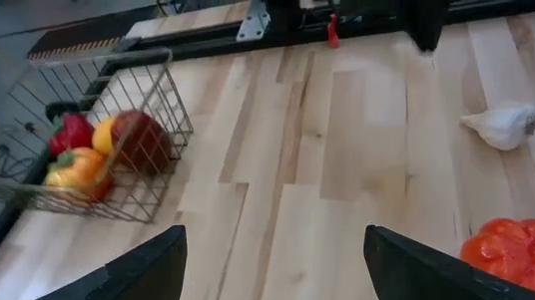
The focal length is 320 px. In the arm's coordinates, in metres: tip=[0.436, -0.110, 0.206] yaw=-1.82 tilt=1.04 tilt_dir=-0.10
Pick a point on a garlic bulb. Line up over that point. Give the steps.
Garlic bulb: at (505, 125)
Where the gripper would land: below the image
Error right in the image ~ 0.211 m
Error up in the image ~ 0.192 m
Image right, in the arm's axes = (cos(yaw), sin(yaw)) = (cos(-1.82), sin(-1.82)) = (-0.247, -0.969)
Image up, in the arm's axes = (-sin(yaw), cos(yaw)) = (0.969, -0.247)
Move = error right * image right + error up * image up = 0.211 * (-0.247, -0.969) + 0.192 * (0.969, -0.247) = (0.134, -0.252) m
Goal = tip + move = (0.436, -0.110) + (0.134, -0.252) = (0.570, -0.362) m
Distance to move = sqrt(0.134**2 + (-0.252)**2) = 0.285 m
Already lined up (within 0.02 m)? 0.285 >= 0.02, so no
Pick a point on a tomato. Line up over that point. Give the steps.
Tomato: at (514, 249)
Where the gripper would land: below the image
Error right in the image ~ 0.146 m
Error up in the image ~ 0.051 m
Image right, in the arm's axes = (cos(yaw), sin(yaw)) = (cos(-1.82), sin(-1.82)) = (-0.247, -0.969)
Image up, in the arm's axes = (-sin(yaw), cos(yaw)) = (0.969, -0.247)
Move = error right * image right + error up * image up = 0.146 * (-0.247, -0.969) + 0.051 * (0.969, -0.247) = (0.013, -0.154) m
Goal = tip + move = (0.436, -0.110) + (0.013, -0.154) = (0.449, -0.264) m
Distance to move = sqrt(0.013**2 + (-0.154)**2) = 0.155 m
Already lined up (within 0.02 m)? 0.155 >= 0.02, so no
